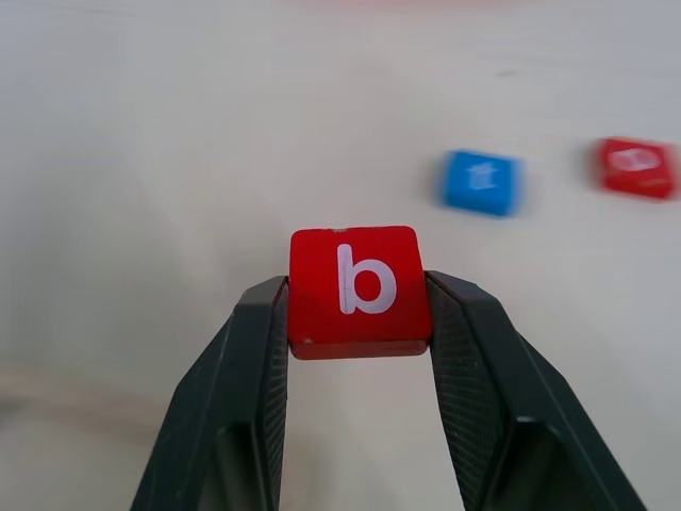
Point (659, 188) appears at a camera distance of 183 mm.
The distance between the lens and point (220, 401) is 60 mm.
The camera's distance to point (468, 345) comes out to 70 mm.
Point (522, 356) is at a depth of 65 mm.
The camera depth at point (486, 464) is 64 mm.
The distance from the camera to point (493, 491) is 64 mm.
Point (499, 340) lies at roughly 67 mm from the camera.
Going straight from point (493, 491) to point (486, 464) covers 5 mm.
